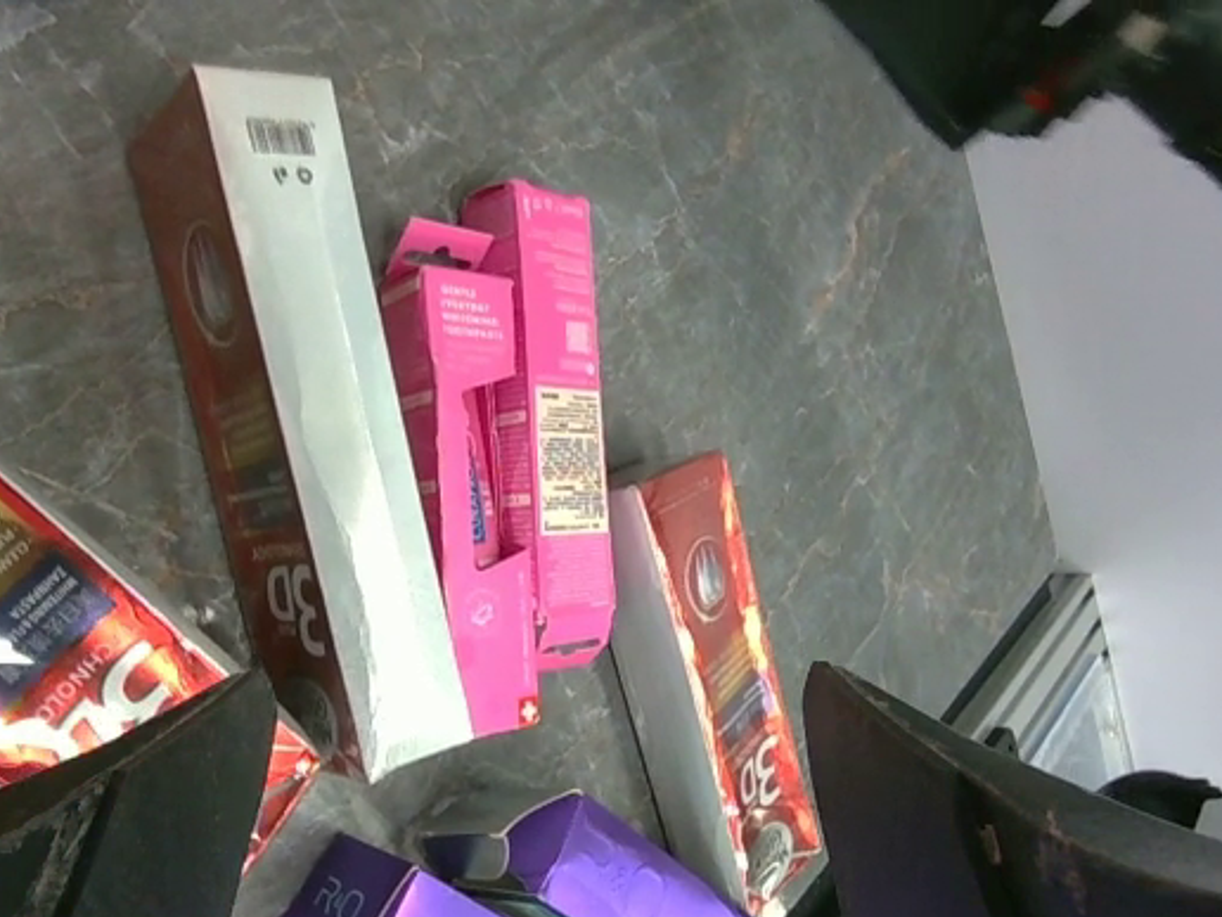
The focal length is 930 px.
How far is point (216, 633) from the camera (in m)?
0.289
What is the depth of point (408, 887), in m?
0.277
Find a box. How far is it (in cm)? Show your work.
Pixel: (240, 164)
Edge pixels: (218, 70), (376, 777)
Size in the image = sqrt((376 - 218)**2 + (777 - 70)**2) = 724 px
Actual size ~ 19.1 cm
Depth = focal length * actual size / size in the image = 930 * 19.1 / 724 = 24.5 cm
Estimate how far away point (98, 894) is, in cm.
9.1
